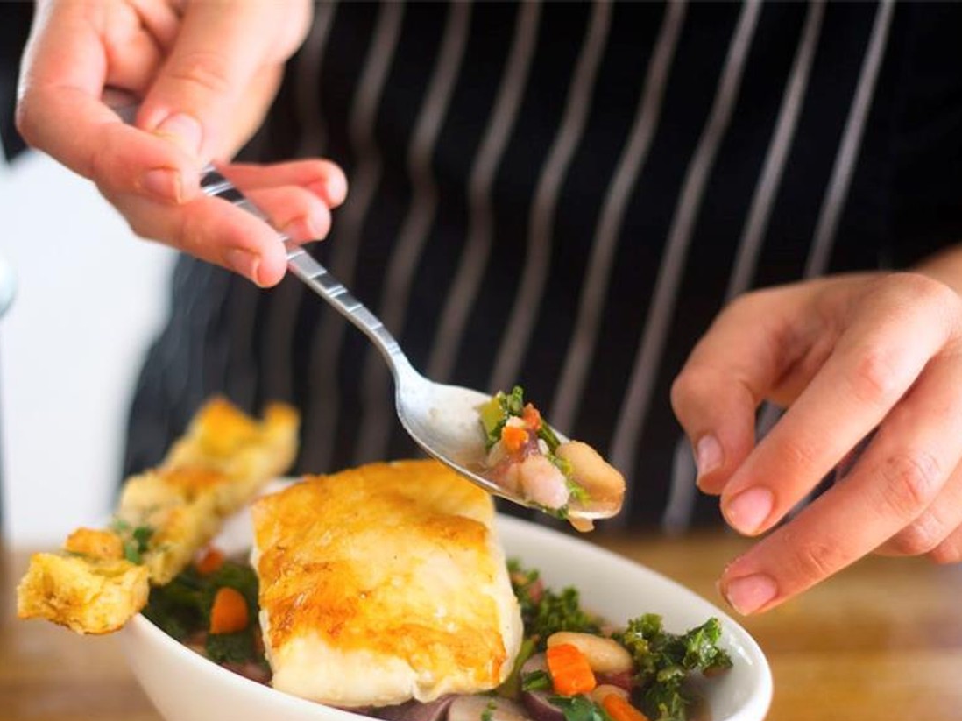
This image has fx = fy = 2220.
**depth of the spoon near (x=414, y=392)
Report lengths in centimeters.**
65.0 cm.

